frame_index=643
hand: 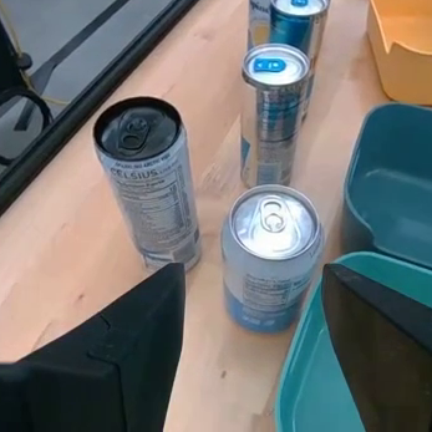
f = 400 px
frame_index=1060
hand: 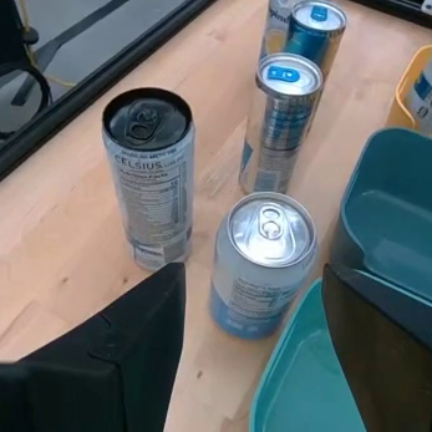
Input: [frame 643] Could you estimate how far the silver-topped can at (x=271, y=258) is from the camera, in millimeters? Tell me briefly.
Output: Approximately 236 mm.
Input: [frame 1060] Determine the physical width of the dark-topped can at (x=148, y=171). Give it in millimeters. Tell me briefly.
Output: Somewhere near 51 mm.
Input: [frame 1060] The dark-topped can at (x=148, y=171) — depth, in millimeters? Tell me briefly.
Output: About 244 mm.
